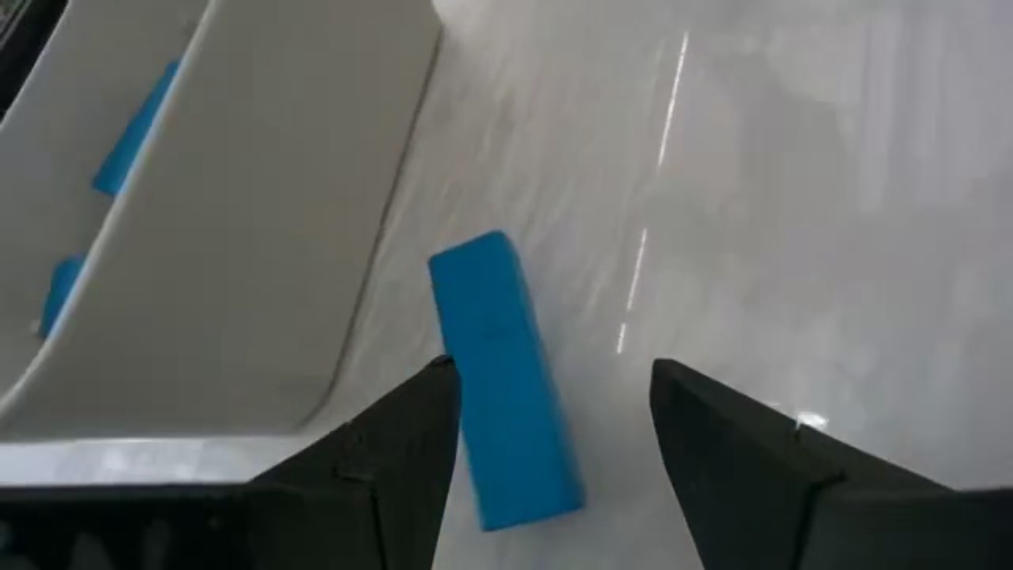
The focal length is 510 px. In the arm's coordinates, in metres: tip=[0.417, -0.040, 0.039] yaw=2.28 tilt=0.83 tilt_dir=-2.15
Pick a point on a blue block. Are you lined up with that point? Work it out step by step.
Blue block: pixel (526, 477)
Where the gripper would land if it went straight down: (591, 417)
Gap right in the picture ≈ -0.015 m
Gap up in the picture ≈ -0.017 m
Picture right, in the arm's axes = (cos(yaw), sin(yaw)) = (cos(2.28), sin(2.28)) = (-0.651, 0.759)
Picture up, in the arm's axes = (-sin(yaw), cos(yaw)) = (-0.759, -0.651)
Move = gap right × picture right + gap up × picture up = -0.015 × (-0.651, 0.759) + (-0.017) × (-0.759, -0.651) = (0.023, 0.000) m
New position = tip + move = (0.417, -0.040) + (0.023, 0.000) = (0.440, -0.040) m
Length of the move = √(0.023² + 0.000²) = 0.023 m
Lined up (within 0.02 m)? 0.023 ≥ 0.02, so no
